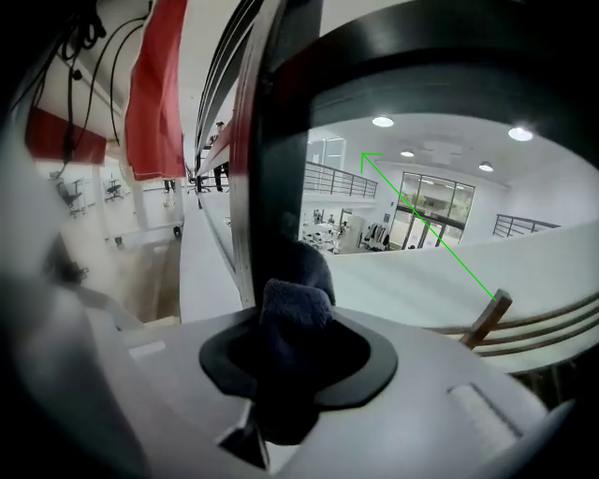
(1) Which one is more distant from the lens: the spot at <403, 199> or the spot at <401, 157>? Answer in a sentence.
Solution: The spot at <403, 199> is the farther one.
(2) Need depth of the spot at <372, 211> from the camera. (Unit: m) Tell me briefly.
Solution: 7.15 metres.
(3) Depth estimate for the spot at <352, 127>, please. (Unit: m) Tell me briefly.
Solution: 3.88 metres from the camera.
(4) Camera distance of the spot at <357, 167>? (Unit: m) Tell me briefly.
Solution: 5.44 metres from the camera.
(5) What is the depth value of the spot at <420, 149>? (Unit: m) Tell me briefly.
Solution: Estimated at 3.88 metres.
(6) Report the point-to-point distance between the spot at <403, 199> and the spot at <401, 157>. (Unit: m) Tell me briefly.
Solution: 2.04 metres
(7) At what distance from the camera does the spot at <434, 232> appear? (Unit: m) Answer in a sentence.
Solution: It's about 5.21 metres away.
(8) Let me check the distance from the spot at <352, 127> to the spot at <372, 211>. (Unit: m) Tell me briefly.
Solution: About 4.54 metres, straight-line.
